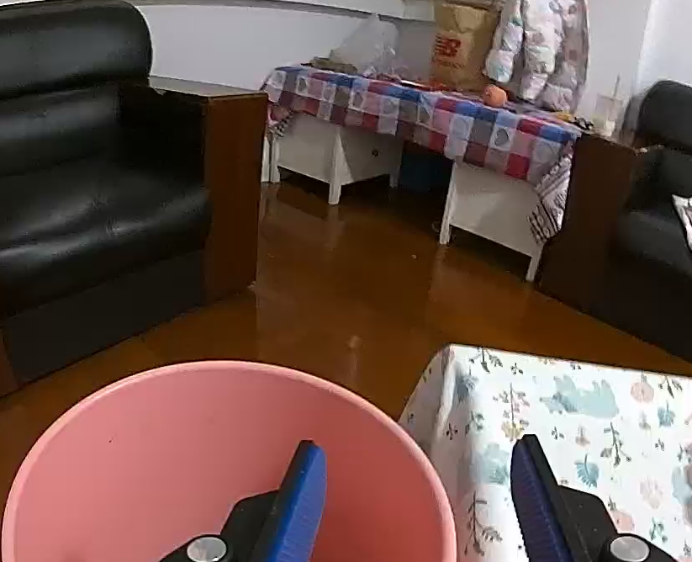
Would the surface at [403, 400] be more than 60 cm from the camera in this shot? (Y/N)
Y

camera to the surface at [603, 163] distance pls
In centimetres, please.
approx. 131.4 cm

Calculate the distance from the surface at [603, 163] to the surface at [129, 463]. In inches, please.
approx. 55.5 in

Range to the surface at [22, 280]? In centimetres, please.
approx. 85.2 cm

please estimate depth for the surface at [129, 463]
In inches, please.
approx. 11.5 in

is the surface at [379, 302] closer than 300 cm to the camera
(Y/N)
Y

